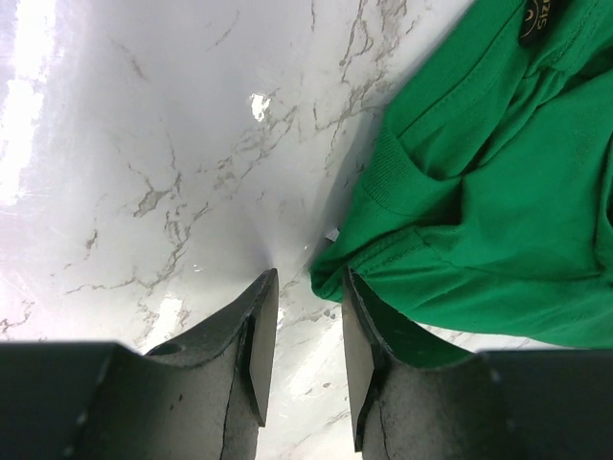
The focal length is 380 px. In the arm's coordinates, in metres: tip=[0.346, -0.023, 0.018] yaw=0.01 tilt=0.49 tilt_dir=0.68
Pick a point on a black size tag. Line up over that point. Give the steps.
Black size tag: at (539, 24)
Going straight down, the gripper lands at: (299, 264)
Error right in the picture ≈ 0.088 m
Error up in the picture ≈ 0.086 m
Picture right, in the arm's axes = (cos(yaw), sin(yaw)) = (cos(0.01), sin(0.01)) = (1.000, 0.010)
Picture up, in the arm's axes = (-sin(yaw), cos(yaw)) = (-0.010, 1.000)
Move = error right * picture right + error up * picture up = 0.088 * (1.000, 0.010) + 0.086 * (-0.010, 1.000) = (0.087, 0.087) m
Target = tip + move = (0.346, -0.023) + (0.087, 0.087) = (0.433, 0.064) m
Length of the move = sqrt(0.087^2 + 0.087^2) = 0.123 m
Lined up before moving (within 0.02 m)? 0.123 >= 0.02, so no
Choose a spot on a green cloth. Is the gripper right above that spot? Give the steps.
Green cloth: at (477, 229)
Going straight down, the gripper lands at: (299, 264)
Error right in the picture ≈ 0.079 m
Error up in the picture ≈ 0.006 m
Picture right, in the arm's axes = (cos(yaw), sin(yaw)) = (cos(0.01), sin(0.01)) = (1.000, 0.010)
Picture up, in the arm's axes = (-sin(yaw), cos(yaw)) = (-0.010, 1.000)
Move = error right * picture right + error up * picture up = 0.079 * (1.000, 0.010) + 0.006 * (-0.010, 1.000) = (0.079, 0.007) m
Target = tip + move = (0.346, -0.023) + (0.079, 0.007) = (0.425, -0.016) m
Length of the move = sqrt(0.079^2 + 0.007^2) = 0.079 m
Lined up (within 0.02 m)? 0.079 >= 0.02, so no
